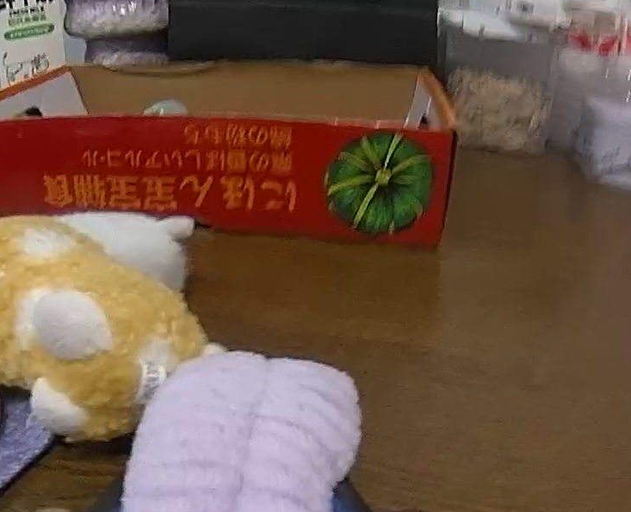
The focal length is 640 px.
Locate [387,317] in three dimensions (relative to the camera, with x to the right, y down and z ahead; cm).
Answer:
(3.3, 2.7, 29.1)

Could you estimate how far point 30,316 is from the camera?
17.6 cm

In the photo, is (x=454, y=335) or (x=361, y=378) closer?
(x=361, y=378)

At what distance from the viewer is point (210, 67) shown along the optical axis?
0.55 meters

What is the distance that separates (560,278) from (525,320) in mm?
62

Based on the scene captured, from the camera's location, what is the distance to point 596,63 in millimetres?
566

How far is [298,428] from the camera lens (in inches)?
4.89

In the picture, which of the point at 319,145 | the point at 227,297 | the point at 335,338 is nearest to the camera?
the point at 335,338

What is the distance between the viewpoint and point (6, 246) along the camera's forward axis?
193mm

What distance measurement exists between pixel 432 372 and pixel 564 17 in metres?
0.37

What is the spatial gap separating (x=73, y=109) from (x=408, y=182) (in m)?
0.35

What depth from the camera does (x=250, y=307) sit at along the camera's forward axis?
292mm

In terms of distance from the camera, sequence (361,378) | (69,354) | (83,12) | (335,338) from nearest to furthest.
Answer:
(69,354) < (361,378) < (335,338) < (83,12)

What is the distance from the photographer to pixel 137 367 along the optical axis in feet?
0.57

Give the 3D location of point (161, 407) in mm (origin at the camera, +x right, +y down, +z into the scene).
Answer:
(-31, 31, 126)

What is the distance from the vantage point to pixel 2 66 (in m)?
0.57

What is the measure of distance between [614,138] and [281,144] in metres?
0.33

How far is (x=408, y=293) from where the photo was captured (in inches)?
12.32

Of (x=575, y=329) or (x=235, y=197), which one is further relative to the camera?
(x=235, y=197)

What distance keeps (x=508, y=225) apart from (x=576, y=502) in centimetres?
24.2

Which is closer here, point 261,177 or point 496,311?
point 496,311

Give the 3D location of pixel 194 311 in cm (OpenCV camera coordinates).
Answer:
(-5.5, 2.5, 28.8)

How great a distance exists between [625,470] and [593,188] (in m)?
0.34
